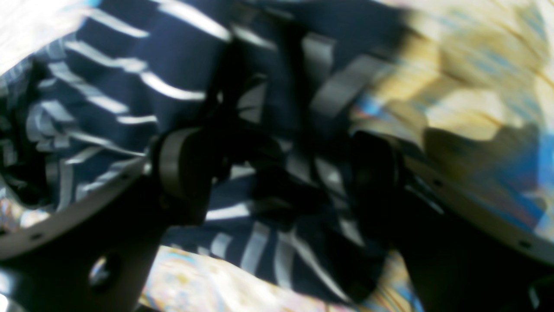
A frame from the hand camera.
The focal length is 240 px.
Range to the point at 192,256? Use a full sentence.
From the viewpoint of this photo, the point at 192,256 is 0.194 m away.
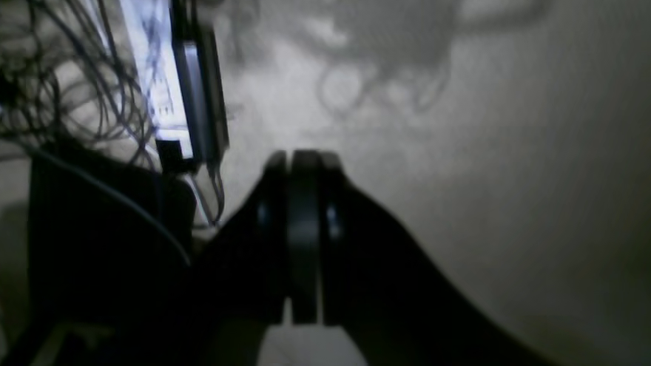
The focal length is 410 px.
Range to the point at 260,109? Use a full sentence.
From the viewpoint of this photo, the point at 260,109 is 0.247 m away.
